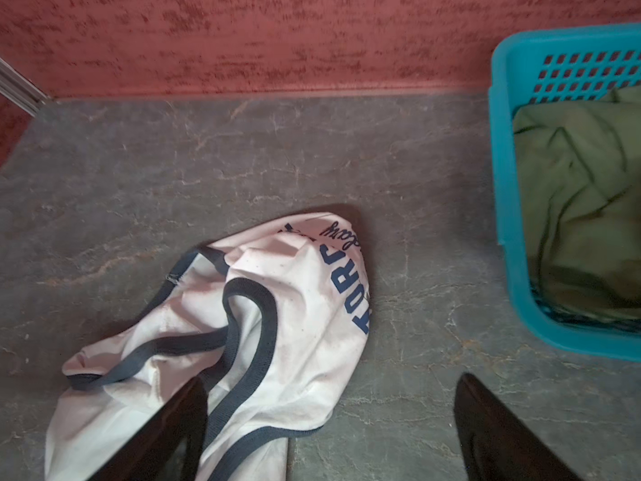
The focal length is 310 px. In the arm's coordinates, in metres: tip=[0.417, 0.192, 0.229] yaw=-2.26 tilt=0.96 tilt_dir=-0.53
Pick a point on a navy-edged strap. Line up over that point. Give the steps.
Navy-edged strap: at (267, 434)
Spot straight below the gripper: (376, 389)
Gap right in the image ≈ -0.098 m
Gap up in the image ≈ -0.033 m
Image right, in the arm's axes = (cos(yaw), sin(yaw)) = (cos(-2.26), sin(-2.26)) = (-0.636, -0.772)
Image up, in the arm's axes = (-sin(yaw), cos(yaw)) = (0.772, -0.636)
Move = gap right * image right + gap up * image up = -0.098 * (-0.636, -0.772) + (-0.033) * (0.772, -0.636) = (0.037, 0.097) m
New position = tip + move = (0.417, 0.192) + (0.037, 0.097) = (0.454, 0.289) m
Distance to move = sqrt(0.037^2 + 0.097^2) = 0.104 m
Lined up before moving (within 0.02 m)? 0.104 >= 0.02, so no
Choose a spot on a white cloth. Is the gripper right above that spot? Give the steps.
White cloth: at (294, 281)
Spot straight below the gripper: (376, 389)
Gap right in the image ≈ -0.061 m
Gap up in the image ≈ 0.082 m
Image right, in the arm's axes = (cos(yaw), sin(yaw)) = (cos(-2.26), sin(-2.26)) = (-0.636, -0.772)
Image up, in the arm's axes = (-sin(yaw), cos(yaw)) = (0.772, -0.636)
Move = gap right * image right + gap up * image up = -0.061 * (-0.636, -0.772) + 0.082 * (0.772, -0.636) = (0.102, -0.005) m
New position = tip + move = (0.417, 0.192) + (0.102, -0.005) = (0.519, 0.187) m
Distance to move = sqrt(0.102^2 + (-0.005)^2) = 0.102 m
Lined up (within 0.02 m)? 0.102 >= 0.02, so no
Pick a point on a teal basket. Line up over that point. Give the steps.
Teal basket: at (577, 62)
Spot straight below the gripper: (376, 389)
Gap right in the image ≈ 0.215 m
Gap up in the image ≈ 0.252 m
Image right, in the arm's axes = (cos(yaw), sin(yaw)) = (cos(-2.26), sin(-2.26)) = (-0.636, -0.772)
Image up, in the arm's axes = (-sin(yaw), cos(yaw)) = (0.772, -0.636)
Move = gap right * image right + gap up * image up = 0.215 * (-0.636, -0.772) + 0.252 * (0.772, -0.636) = (0.058, -0.326) m
New position = tip + move = (0.417, 0.192) + (0.058, -0.326) = (0.475, -0.134) m
Distance to move = sqrt(0.058^2 + (-0.326)^2) = 0.331 m
Lined up before moving (within 0.02 m)? 0.331 >= 0.02, so no
